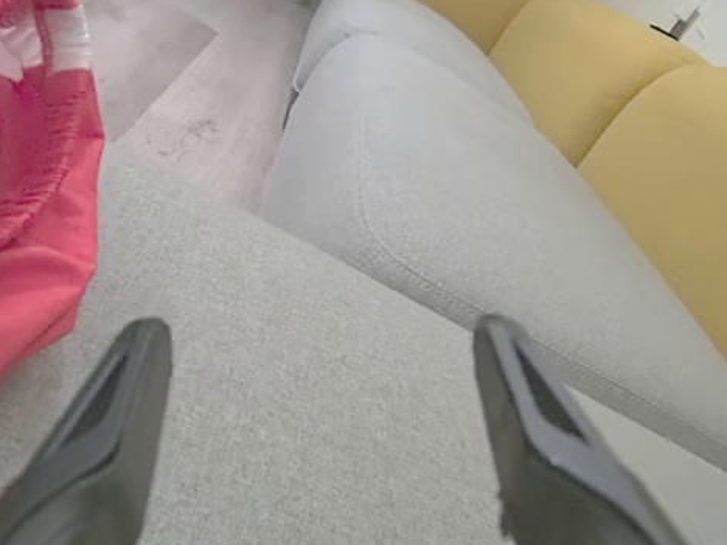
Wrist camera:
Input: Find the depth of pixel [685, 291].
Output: 46.7 inches
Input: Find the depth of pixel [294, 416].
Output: 12.0 inches
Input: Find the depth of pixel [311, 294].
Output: 16.1 inches
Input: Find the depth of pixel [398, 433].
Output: 13.2 inches
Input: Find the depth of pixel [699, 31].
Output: 88.0 inches
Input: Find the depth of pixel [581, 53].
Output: 80.8 inches
